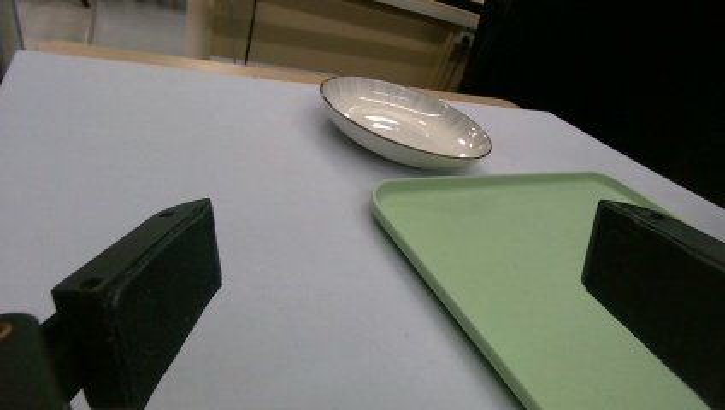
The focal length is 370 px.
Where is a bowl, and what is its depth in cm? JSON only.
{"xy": [407, 120], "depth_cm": 43.3}
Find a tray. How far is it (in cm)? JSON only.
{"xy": [513, 257], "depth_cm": 27.5}
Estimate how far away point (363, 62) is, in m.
1.78
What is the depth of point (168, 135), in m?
0.27
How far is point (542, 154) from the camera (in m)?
0.51
